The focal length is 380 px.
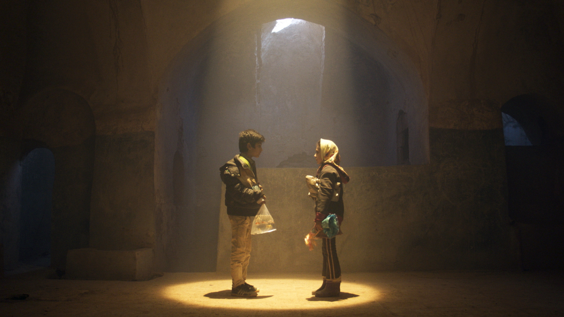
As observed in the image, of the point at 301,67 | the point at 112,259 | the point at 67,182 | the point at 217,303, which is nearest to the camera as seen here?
the point at 217,303

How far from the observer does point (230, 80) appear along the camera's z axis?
10.8 metres

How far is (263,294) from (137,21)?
4762 mm

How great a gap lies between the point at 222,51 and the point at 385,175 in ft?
21.0

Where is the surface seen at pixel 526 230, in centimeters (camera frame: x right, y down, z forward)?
(381, 112, 589)

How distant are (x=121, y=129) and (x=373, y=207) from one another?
4377mm

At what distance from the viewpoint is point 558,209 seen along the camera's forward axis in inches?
257

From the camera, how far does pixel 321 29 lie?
11695 mm

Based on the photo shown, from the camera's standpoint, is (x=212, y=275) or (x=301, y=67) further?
(x=301, y=67)

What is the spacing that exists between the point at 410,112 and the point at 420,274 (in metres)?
3.22

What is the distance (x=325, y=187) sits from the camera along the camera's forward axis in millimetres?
3885

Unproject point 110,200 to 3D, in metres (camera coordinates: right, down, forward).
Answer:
(-2.82, 0.69, 6.23)

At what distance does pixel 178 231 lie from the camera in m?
7.88

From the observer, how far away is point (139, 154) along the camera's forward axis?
6.27 m

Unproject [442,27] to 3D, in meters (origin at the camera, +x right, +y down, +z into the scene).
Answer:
(2.62, -2.14, 6.19)

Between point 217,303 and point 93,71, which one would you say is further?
point 93,71

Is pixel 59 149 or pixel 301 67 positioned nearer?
pixel 59 149

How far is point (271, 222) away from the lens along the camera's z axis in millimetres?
4129

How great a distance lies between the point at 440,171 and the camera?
20.2 ft

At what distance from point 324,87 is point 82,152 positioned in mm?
6670

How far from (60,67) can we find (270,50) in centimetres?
684

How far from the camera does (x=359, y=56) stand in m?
10.3

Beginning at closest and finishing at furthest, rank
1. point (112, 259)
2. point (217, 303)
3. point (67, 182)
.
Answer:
point (217, 303) < point (112, 259) < point (67, 182)
